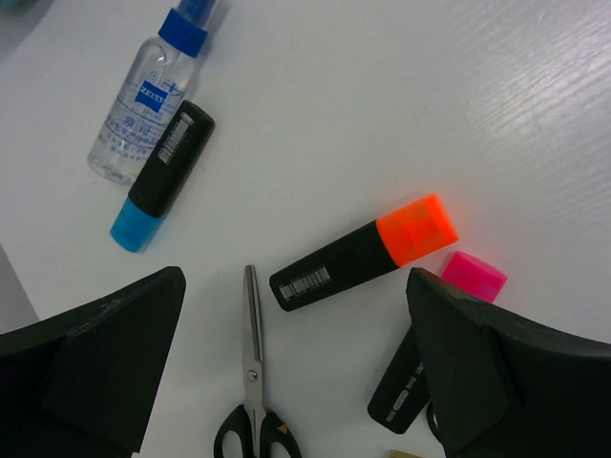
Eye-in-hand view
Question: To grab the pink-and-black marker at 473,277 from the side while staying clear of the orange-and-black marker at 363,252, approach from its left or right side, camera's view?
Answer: right

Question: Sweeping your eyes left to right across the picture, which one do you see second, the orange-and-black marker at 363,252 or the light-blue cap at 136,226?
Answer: the orange-and-black marker

